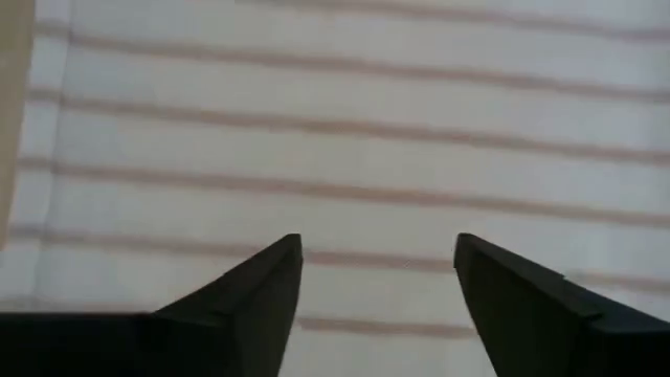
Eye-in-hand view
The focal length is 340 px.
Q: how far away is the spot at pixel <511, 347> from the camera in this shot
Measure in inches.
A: Close to 3.0in.
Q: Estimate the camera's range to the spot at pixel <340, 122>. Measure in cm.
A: The depth is 17.7cm.
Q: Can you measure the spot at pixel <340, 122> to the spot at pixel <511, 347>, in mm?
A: Best guess: 129mm.
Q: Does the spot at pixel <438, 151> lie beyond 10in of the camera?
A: no
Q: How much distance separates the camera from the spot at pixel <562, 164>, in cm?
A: The depth is 18.5cm.
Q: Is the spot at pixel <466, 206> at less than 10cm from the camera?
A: no
